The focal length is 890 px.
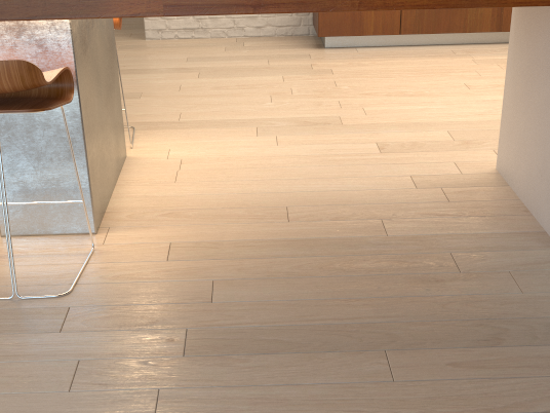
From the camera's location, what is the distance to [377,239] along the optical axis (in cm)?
339

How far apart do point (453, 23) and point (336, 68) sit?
1.12 meters

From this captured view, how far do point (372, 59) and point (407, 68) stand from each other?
0.38 m

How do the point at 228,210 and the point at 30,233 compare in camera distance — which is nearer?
the point at 30,233

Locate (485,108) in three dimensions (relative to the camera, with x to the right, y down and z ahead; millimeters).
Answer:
(1183, -538, 5175)

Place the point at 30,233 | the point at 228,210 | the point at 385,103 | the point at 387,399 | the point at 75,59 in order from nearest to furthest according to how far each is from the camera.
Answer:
the point at 387,399 → the point at 75,59 → the point at 30,233 → the point at 228,210 → the point at 385,103

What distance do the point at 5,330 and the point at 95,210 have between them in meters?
0.85

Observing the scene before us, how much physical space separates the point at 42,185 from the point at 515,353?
6.12 feet

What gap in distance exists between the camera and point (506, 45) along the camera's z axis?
6.85m

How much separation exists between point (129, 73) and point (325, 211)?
295cm

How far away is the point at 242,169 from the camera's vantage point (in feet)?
13.9

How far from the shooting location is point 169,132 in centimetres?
485

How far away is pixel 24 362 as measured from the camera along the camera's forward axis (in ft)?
8.41

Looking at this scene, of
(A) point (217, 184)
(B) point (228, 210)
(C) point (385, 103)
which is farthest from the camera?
(C) point (385, 103)

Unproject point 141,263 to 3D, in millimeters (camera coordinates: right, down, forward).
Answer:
(-483, 206, 3226)

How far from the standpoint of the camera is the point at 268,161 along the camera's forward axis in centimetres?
433

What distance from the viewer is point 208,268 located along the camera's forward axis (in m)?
3.17

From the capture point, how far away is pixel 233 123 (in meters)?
4.98

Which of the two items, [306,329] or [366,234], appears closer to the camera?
[306,329]

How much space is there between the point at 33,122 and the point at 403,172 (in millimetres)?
1676

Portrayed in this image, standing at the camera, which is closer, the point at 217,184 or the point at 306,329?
the point at 306,329

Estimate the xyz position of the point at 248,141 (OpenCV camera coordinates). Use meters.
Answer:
(-0.13, -0.32, 4.66)

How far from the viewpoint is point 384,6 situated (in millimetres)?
2917
